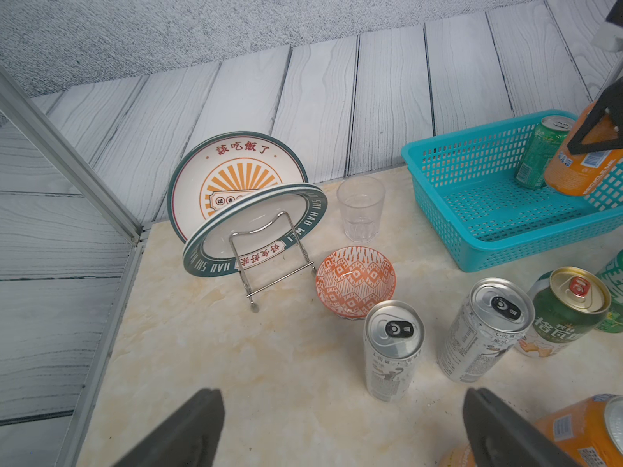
Taking depth into account, what's the distance between the surface at <27, 329> and the surface at <143, 234> (meters)? Digits only. 0.244
Depth of the surface at <456, 366> from the viewer (meters)? Digits only. 0.280
How far are the surface at <53, 264> and the surface at <456, 366> from each other (meters)? Digits only. 0.589
